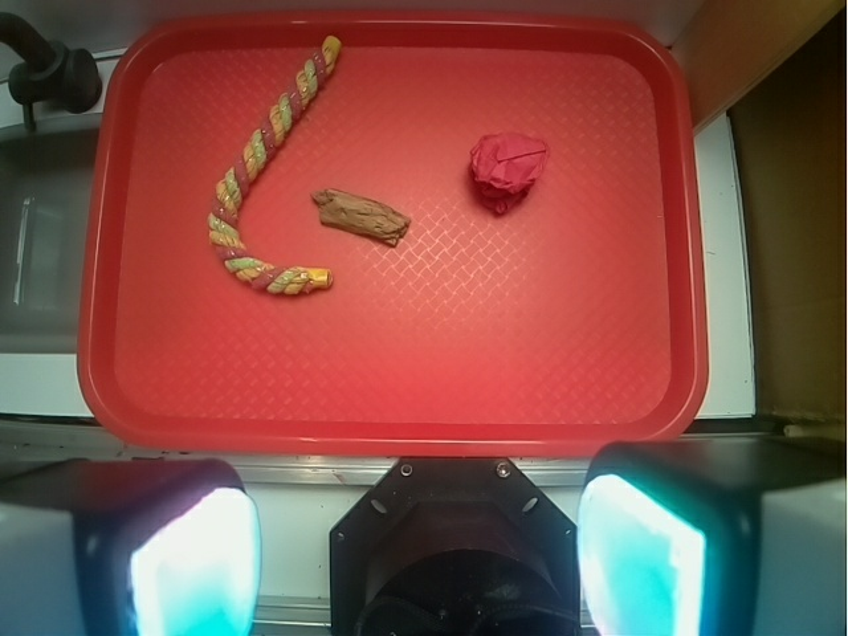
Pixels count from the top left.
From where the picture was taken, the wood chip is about 11 inches away.
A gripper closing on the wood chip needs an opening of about 1 inch.
